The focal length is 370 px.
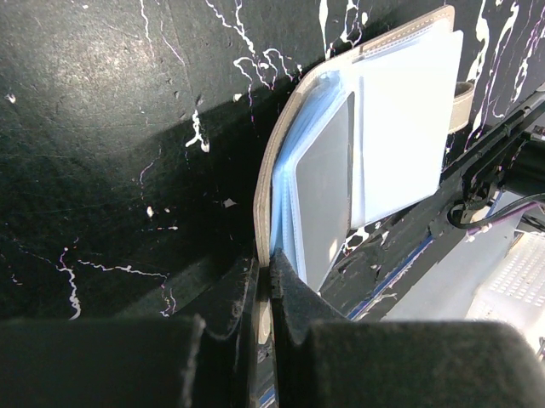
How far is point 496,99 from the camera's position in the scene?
314 millimetres

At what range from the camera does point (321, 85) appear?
0.144 metres

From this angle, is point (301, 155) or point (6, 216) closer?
point (6, 216)

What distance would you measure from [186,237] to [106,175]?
0.043m

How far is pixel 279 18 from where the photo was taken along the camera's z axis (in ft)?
0.422

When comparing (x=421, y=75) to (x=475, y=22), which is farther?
(x=475, y=22)

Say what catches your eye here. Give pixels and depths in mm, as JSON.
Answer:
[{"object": "grey card", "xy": [324, 195], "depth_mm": 155}]

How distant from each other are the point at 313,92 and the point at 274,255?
0.064m

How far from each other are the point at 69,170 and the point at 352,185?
4.94 inches

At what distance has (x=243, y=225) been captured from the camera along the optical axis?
16.3 centimetres

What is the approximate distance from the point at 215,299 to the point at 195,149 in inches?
2.33

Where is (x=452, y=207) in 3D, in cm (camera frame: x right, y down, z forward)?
(17.8, 0.4, 36.3)

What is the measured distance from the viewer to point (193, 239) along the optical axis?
0.146 m

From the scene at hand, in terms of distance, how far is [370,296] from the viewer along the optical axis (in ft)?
1.026

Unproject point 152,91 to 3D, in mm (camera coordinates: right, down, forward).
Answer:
(-36, -33, 109)

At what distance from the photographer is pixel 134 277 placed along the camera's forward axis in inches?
5.26

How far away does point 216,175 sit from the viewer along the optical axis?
140 millimetres

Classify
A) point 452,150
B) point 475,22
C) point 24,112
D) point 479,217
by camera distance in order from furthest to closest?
point 479,217, point 452,150, point 475,22, point 24,112
